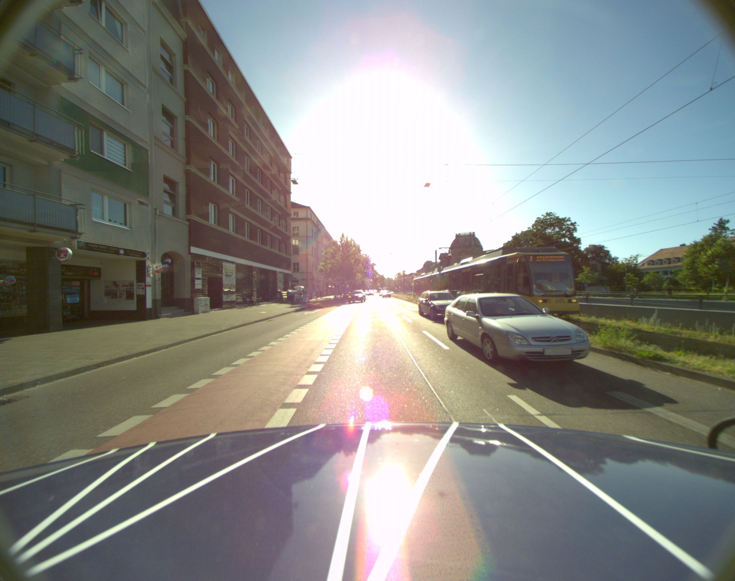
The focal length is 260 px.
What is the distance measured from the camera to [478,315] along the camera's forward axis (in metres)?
6.00

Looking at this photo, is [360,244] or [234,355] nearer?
[234,355]

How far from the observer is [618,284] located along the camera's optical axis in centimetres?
7581

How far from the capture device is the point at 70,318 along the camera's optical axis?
12.5 m

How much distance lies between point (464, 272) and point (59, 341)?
1875cm

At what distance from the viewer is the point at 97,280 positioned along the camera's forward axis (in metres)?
13.2

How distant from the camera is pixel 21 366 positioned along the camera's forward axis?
6010mm

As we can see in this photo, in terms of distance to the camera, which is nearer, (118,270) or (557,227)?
(118,270)

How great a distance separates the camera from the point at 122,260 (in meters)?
12.3

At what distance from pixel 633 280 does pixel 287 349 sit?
85491 mm

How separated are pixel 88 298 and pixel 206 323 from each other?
6.22 meters

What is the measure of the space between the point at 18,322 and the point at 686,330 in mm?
23898

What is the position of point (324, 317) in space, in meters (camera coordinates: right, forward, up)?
(-2.99, 17.26, -1.58)

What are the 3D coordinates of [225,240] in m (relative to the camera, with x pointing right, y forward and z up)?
(-11.26, 20.26, 4.14)

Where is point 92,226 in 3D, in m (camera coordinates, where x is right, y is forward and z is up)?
(-11.37, 10.62, 2.75)

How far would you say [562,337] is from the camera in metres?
4.73

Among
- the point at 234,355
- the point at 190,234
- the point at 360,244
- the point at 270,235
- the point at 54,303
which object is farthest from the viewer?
the point at 360,244

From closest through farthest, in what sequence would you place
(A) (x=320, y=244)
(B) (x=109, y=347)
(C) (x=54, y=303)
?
(B) (x=109, y=347) < (C) (x=54, y=303) < (A) (x=320, y=244)

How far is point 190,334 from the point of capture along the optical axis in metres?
10.2

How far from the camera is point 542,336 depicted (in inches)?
188

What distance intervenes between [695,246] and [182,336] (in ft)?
292

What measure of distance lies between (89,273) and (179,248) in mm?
4027
